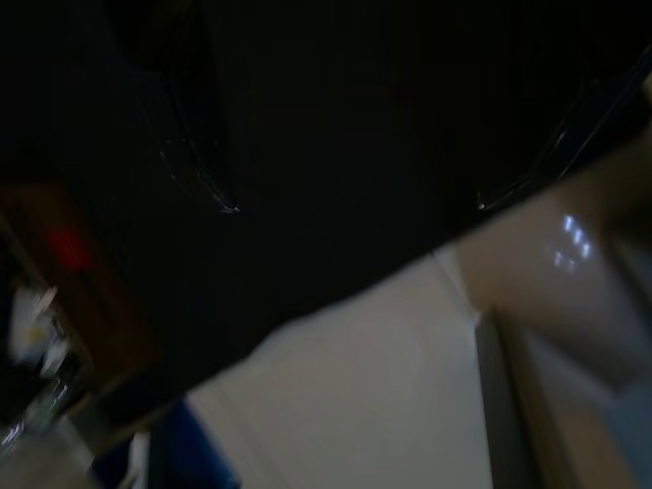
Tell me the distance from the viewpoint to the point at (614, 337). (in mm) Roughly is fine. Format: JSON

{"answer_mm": 852}

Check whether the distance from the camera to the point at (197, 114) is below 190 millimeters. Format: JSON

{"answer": true}

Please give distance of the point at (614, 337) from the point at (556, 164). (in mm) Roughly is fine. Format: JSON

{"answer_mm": 977}

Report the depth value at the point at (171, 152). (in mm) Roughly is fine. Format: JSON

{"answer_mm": 77}

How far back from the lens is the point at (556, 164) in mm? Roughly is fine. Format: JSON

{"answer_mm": 82}

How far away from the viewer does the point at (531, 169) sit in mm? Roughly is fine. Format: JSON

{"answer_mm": 84}

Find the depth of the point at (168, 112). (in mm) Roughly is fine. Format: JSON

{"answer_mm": 69}

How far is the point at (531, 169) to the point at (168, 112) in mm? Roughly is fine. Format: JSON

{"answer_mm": 72}

